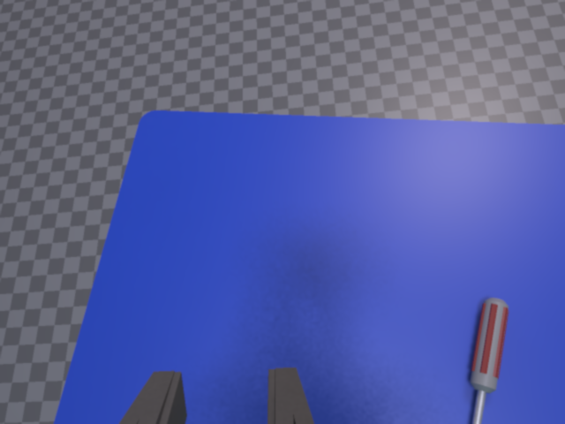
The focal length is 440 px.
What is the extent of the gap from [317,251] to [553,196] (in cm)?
17.9

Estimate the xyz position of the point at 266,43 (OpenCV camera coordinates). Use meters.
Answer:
(-0.015, -0.158, 0.412)

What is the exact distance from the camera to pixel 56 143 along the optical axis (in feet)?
1.318

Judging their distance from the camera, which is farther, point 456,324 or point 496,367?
point 456,324

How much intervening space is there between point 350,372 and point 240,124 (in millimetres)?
220

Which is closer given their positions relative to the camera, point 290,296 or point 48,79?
point 290,296

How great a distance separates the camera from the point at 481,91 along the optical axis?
363mm

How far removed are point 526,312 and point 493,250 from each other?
4.6 cm

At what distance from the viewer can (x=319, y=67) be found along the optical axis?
394 mm

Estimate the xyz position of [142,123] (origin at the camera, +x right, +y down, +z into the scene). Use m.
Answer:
(-0.127, -0.080, 0.396)

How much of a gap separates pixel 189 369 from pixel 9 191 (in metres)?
0.233

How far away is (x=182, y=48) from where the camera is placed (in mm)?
424

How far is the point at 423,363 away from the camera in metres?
0.293

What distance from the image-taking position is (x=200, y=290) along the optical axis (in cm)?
33.2

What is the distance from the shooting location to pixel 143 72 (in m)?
0.419

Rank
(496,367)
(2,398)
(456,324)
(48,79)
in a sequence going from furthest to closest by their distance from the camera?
(48,79) → (2,398) → (456,324) → (496,367)

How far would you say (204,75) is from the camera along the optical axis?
40.8cm
